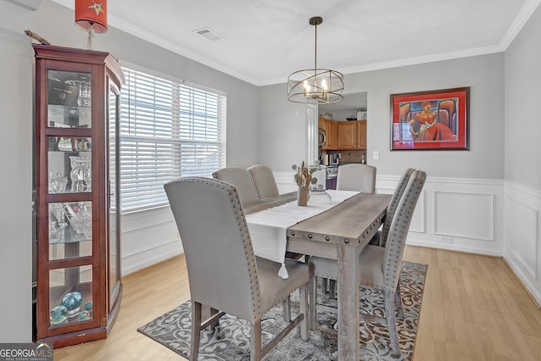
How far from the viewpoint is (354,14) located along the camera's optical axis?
8.79 feet

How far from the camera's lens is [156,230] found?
3311mm

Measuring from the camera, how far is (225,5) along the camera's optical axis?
2535 mm

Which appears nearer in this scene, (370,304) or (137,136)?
(370,304)

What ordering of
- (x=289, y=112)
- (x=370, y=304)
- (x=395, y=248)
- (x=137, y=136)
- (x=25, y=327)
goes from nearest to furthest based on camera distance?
(x=25, y=327)
(x=395, y=248)
(x=370, y=304)
(x=137, y=136)
(x=289, y=112)

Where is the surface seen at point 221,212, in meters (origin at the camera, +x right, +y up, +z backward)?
(-0.22, -0.14, -1.32)

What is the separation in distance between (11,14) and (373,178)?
333cm

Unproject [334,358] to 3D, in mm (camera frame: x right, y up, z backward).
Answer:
(372, -1038, -1690)

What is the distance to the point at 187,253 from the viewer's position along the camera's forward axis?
1.56 m

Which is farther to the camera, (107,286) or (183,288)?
(183,288)

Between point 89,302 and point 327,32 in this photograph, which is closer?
point 89,302

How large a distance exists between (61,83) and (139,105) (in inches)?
48.2

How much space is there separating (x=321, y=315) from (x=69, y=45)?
9.85 feet

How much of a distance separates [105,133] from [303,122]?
337cm

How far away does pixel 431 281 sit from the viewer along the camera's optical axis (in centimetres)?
280

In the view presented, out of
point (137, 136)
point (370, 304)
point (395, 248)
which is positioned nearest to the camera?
point (395, 248)

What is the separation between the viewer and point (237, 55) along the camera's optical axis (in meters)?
3.78

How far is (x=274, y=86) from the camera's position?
4.95 meters

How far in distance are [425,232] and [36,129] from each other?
4196mm

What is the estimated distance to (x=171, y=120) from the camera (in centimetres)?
344

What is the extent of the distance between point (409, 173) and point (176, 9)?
8.00 feet

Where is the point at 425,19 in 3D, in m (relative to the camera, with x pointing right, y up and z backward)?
(1.49, 1.55, -2.80)

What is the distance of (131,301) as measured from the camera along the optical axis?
95.0 inches
